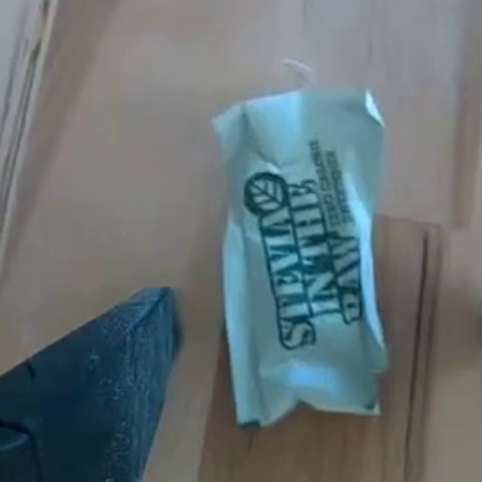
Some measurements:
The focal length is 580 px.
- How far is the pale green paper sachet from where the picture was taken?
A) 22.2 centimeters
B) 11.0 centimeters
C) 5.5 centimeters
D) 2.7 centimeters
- B
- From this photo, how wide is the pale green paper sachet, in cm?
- 2.7 centimeters
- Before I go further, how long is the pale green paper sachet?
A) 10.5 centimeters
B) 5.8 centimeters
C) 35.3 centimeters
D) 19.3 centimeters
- B
